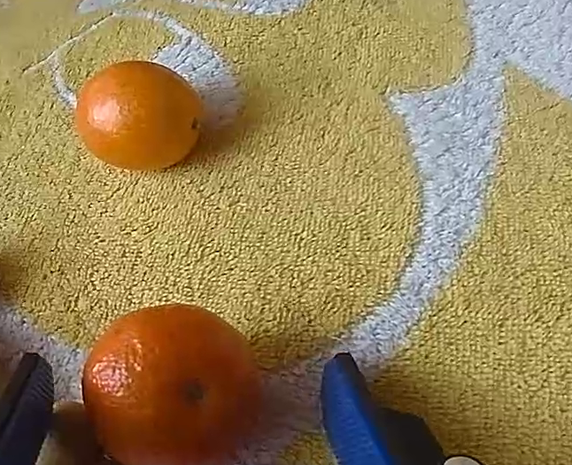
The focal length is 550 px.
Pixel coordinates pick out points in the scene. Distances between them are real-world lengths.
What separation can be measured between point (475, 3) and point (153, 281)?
0.520 feet

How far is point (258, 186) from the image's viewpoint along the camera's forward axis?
0.553 feet

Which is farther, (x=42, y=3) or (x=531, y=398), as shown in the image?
(x=42, y=3)

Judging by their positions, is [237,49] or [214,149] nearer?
[214,149]

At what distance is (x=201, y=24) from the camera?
0.708ft

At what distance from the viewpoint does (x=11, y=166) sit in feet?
0.675

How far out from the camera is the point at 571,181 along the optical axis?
5.65 inches

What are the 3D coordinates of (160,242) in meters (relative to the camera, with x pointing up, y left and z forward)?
(-0.003, 0.039, 0.166)

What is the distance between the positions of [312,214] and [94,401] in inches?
3.17

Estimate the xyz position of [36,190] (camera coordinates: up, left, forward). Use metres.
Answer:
(0.016, 0.095, 0.194)

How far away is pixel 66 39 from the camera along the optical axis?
0.241 meters

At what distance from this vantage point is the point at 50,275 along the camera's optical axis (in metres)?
0.168

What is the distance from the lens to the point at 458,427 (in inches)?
4.55

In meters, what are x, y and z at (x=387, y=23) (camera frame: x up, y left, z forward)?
(0.078, -0.041, 0.195)

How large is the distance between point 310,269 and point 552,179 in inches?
3.01

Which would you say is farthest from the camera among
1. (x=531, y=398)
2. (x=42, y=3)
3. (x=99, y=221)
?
(x=42, y=3)

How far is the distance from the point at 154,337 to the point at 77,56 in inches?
6.85

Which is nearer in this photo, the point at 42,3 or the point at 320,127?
the point at 320,127

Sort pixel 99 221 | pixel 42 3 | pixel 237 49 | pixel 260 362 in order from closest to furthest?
1. pixel 260 362
2. pixel 99 221
3. pixel 237 49
4. pixel 42 3

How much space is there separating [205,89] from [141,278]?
0.079 m

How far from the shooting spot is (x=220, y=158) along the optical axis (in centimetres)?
17.9

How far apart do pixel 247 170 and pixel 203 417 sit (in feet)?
0.292

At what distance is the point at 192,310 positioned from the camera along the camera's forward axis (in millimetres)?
119
